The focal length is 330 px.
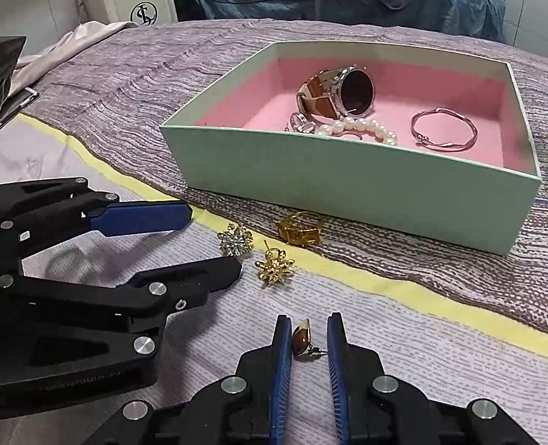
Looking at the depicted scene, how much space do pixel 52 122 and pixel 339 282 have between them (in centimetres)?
41.3

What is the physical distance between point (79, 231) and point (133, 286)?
5.6cm

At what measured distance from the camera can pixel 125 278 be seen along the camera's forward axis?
0.167 meters

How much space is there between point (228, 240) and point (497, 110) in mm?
219

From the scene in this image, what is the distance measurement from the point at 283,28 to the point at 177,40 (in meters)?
0.180

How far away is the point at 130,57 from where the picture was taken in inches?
18.18

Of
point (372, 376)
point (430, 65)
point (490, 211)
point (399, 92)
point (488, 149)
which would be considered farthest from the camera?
point (399, 92)

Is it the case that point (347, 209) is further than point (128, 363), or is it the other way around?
point (347, 209)

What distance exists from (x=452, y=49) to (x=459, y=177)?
0.303 m

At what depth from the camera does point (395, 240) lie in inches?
5.89

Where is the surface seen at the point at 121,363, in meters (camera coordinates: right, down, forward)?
(-0.046, 0.040, 0.080)

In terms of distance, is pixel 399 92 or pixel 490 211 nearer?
pixel 490 211

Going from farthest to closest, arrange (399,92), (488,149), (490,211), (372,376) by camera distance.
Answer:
(399,92) > (488,149) > (490,211) > (372,376)

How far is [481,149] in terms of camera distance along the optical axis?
7.13 inches

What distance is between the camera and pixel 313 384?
0.110 meters

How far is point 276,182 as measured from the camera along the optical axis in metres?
0.169

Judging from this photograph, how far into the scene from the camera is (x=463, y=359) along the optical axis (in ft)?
0.333

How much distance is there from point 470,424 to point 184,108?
0.690ft

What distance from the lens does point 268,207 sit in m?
0.184

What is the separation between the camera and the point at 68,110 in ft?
1.143

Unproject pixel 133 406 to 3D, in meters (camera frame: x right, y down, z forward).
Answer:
(-0.037, 0.045, 0.067)

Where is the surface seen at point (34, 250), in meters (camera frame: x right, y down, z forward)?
(-0.115, 0.011, 0.123)

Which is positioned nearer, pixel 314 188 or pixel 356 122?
pixel 314 188
